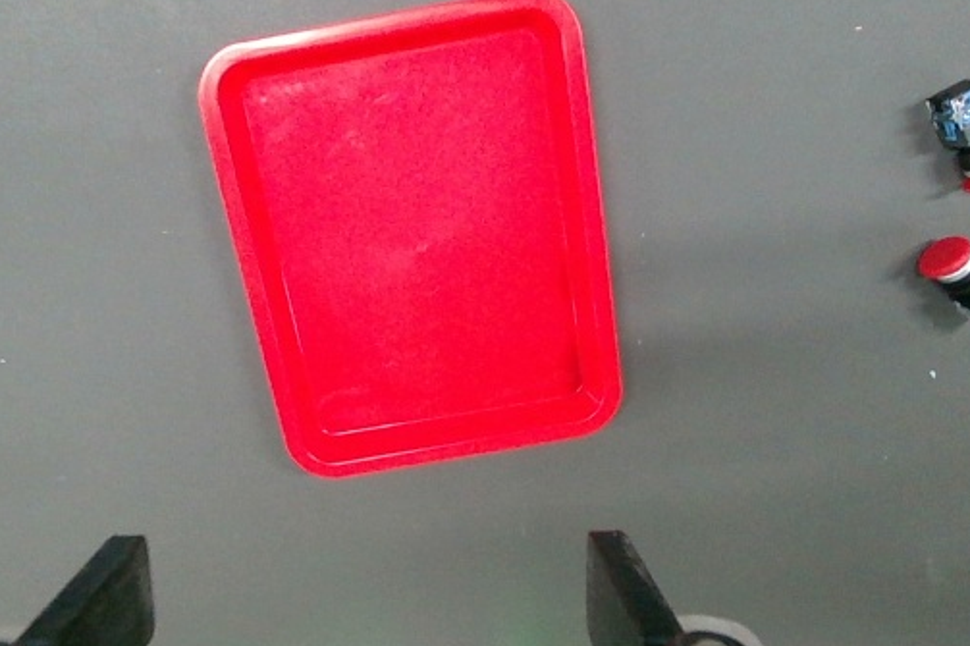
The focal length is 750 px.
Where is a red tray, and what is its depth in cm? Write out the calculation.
Pixel: (405, 155)
Endpoints: (381, 17), (462, 455)
Span in pixels = √((462 - 381)² + (455 - 17)²) = 445 px
True span ≈ 33.4 cm
Distance = focal length × true span / span in pixels = 750 × 33.4 / 445 = 56.3 cm
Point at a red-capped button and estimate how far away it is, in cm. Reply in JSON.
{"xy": [945, 257], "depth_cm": 56.1}
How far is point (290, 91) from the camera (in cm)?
53.6
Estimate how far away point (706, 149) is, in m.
0.555
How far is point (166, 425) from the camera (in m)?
0.606
